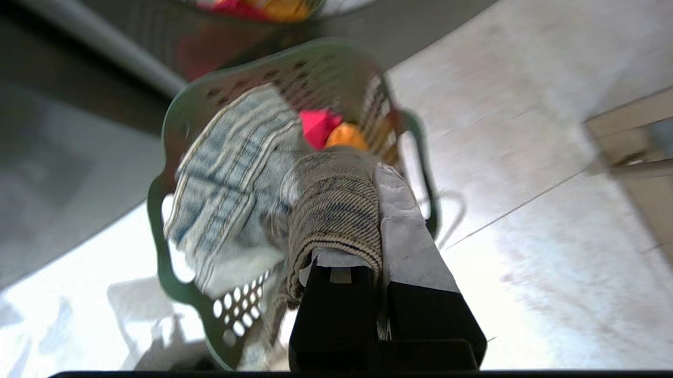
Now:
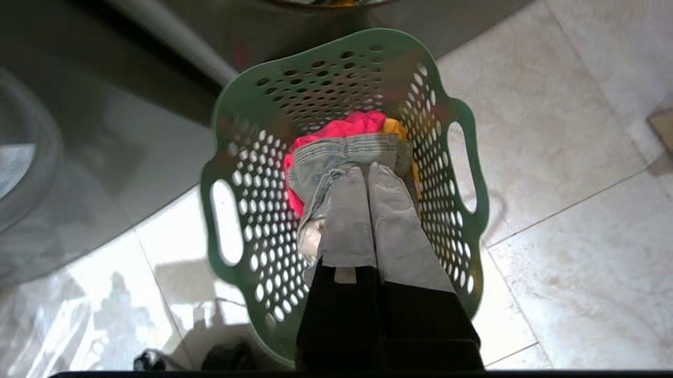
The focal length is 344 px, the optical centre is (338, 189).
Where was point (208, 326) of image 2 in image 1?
[166, 345]
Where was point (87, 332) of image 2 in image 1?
[30, 359]
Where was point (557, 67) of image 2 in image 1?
[503, 76]
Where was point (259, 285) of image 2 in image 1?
[217, 301]
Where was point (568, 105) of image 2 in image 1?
[514, 111]
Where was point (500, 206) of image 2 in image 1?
[460, 207]
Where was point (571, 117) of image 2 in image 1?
[518, 122]
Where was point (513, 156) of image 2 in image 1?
[467, 160]
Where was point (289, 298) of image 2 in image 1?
[250, 312]
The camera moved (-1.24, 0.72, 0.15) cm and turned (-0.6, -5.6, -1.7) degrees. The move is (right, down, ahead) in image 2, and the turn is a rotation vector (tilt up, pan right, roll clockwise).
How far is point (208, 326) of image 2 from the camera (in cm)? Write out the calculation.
Match in image 1: (166, 345)
Lens distortion: small
With the camera's turn undone = (166, 345) rotated by (0.6, 5.6, 1.7) degrees = (203, 330)
Parallax in x = 203 − 208 = -5 px, too small to triangulate
Depth ≈ 73.2 cm
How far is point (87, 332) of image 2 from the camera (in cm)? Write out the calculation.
Match in image 1: (30, 359)
Lens distortion: small
With the camera's turn undone = (30, 359) rotated by (0.6, 5.6, 1.7) degrees = (83, 334)
Parallax in x = 83 − 87 = -4 px, too small to triangulate
Depth ≈ 77.5 cm
